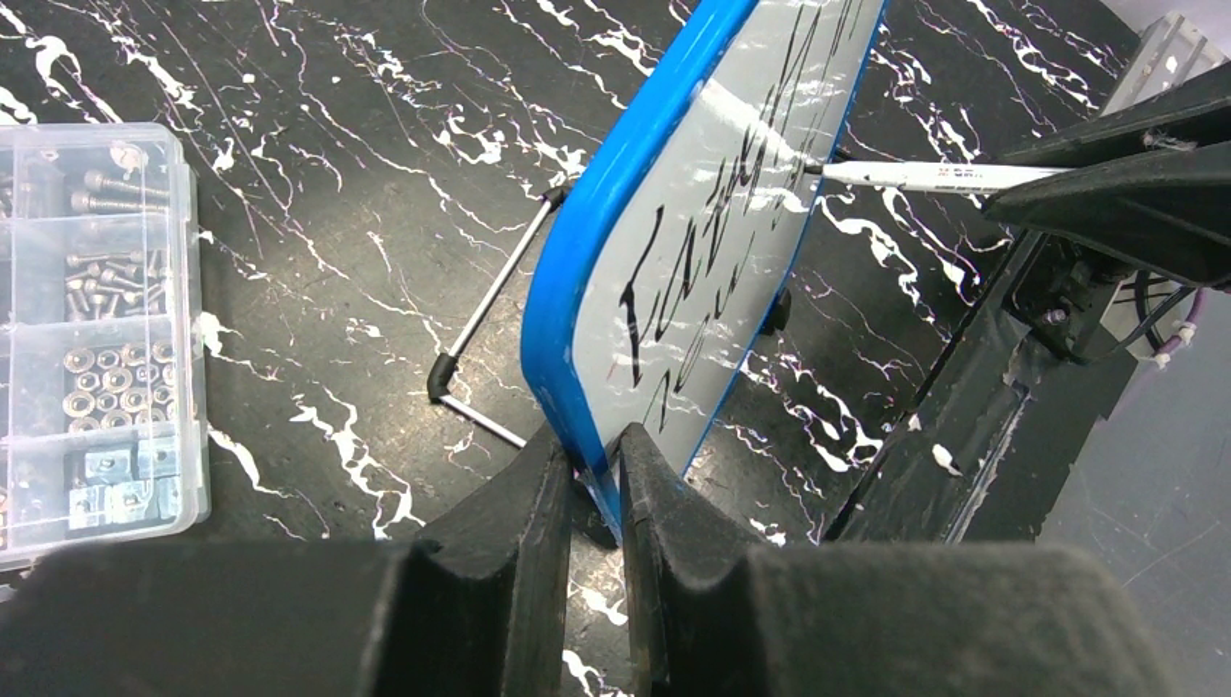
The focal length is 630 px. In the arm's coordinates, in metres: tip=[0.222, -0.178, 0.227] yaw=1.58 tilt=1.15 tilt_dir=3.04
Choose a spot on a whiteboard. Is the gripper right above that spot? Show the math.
Whiteboard: at (643, 233)
Spot straight below the gripper: (593, 429)
Gap right in the picture ≈ -0.010 m, ignoring height (the point only appears right of the landing spot because of the viewpoint)
Gap up in the picture ≈ 0.018 m
Picture right, in the arm's axes = (cos(yaw), sin(yaw)) = (cos(1.58), sin(1.58)) = (-0.009, 1.000)
Picture up, in the arm's axes = (-sin(yaw), cos(yaw)) = (-1.000, -0.009)
Move = gap right · picture right + gap up · picture up = -0.010 · (-0.009, 1.000) + 0.018 · (-1.000, -0.009) = (-0.018, -0.010) m
Goal = tip + move = (0.222, -0.178) + (-0.018, -0.010) = (0.204, -0.188) m
Distance to move = √((-0.018)² + (-0.010)²) = 0.021 m
Lined up (within 0.02 m)? 0.021 ≥ 0.02, so no
